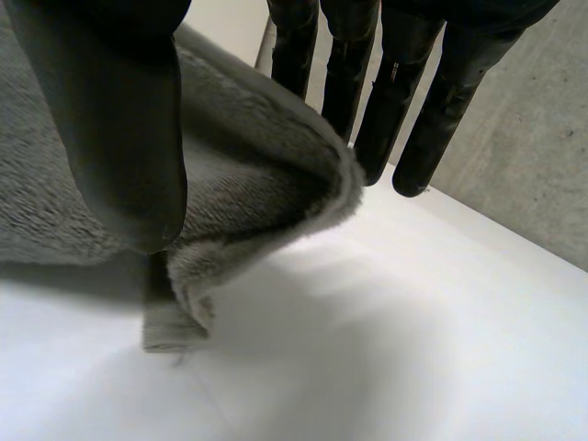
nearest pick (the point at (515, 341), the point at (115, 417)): point at (115, 417)
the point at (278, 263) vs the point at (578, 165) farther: point at (578, 165)
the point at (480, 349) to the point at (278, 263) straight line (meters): 0.135
